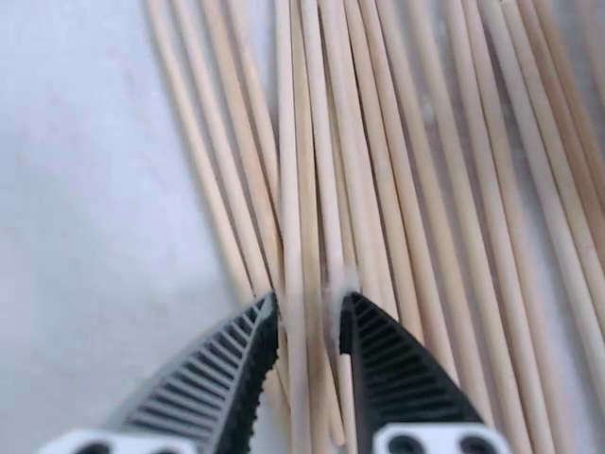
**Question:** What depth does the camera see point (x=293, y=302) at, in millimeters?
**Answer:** 136 millimeters

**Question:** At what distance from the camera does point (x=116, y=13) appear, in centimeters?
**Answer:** 16.5 centimeters

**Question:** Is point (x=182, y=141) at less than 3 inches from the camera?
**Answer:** no

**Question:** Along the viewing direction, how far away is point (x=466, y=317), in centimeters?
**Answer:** 13.4 centimeters

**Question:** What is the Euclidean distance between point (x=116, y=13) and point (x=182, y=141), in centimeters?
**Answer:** 6.0 centimeters

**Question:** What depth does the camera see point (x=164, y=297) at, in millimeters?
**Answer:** 145 millimeters

